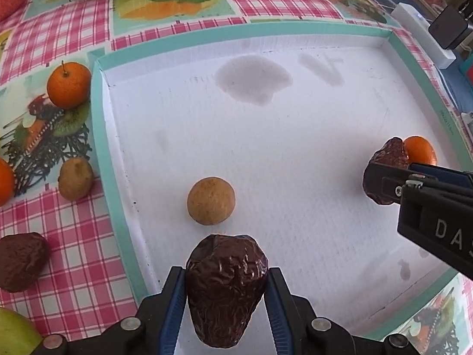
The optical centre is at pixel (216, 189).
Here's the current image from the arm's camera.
Query: x, y, z in metres of the kiwi relative to the camera (x right, y down, z forward)?
Result: (-0.087, -0.015, 0.139)
Query: where is the dark wrinkled avocado relative to the camera? answer as x, y, z in metres, using x right, y down, z forward.
Result: (0.002, 0.041, 0.107)
